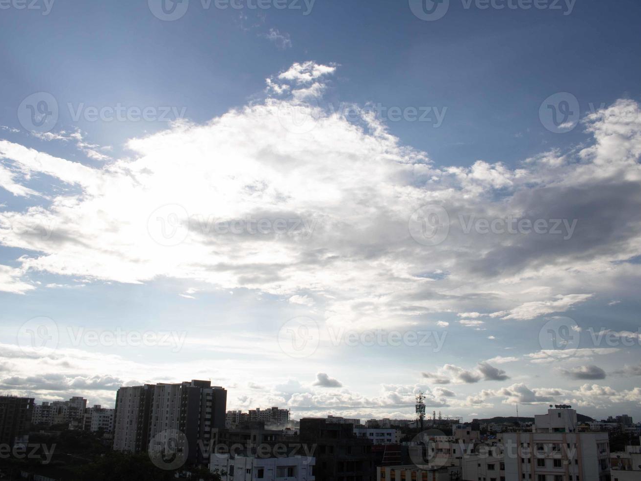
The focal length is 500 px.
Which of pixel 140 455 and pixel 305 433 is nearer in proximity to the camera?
pixel 140 455

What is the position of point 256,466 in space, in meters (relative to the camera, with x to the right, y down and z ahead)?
(-6.36, 22.68, 49.69)

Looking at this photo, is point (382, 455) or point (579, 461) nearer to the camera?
point (579, 461)

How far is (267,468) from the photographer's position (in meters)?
50.0

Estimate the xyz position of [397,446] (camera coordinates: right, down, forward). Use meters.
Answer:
(12.07, 32.61, 77.67)

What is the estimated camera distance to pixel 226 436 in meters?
69.0

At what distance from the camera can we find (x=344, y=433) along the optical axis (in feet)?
200

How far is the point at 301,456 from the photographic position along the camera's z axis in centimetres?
5337

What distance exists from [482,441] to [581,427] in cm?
1634

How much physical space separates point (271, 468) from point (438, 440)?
30368 mm

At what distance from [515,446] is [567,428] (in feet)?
18.4

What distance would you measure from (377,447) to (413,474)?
87.5ft

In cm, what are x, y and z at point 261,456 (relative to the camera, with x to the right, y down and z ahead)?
(-628, 2318, 5319)

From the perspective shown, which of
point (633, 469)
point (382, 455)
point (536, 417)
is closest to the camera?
point (633, 469)

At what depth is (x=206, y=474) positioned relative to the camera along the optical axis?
155 feet

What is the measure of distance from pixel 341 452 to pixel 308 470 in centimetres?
657

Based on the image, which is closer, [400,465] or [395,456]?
[400,465]

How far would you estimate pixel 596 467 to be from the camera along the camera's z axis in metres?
44.0

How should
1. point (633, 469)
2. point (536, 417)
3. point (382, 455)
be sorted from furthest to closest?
point (382, 455), point (536, 417), point (633, 469)

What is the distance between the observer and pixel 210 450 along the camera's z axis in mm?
70600

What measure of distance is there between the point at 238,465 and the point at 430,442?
32.4 m

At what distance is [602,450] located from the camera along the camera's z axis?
45.6 m

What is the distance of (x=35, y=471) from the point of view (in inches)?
3043
